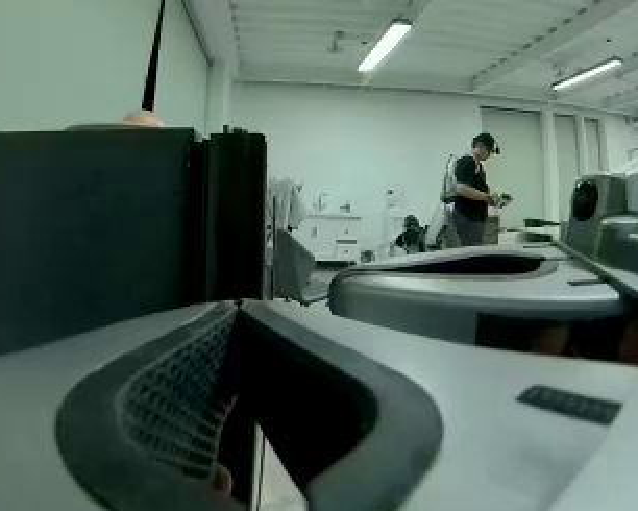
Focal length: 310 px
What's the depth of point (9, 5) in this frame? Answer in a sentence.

The camera is separated from point (9, 5) by 38.6 cm.

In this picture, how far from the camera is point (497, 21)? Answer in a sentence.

From the viewpoint of this photo, point (497, 21) is 292.5 cm away.

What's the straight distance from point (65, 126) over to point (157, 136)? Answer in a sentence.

The segment joining point (65, 126) and point (157, 136) has a length of 109.6 cm.

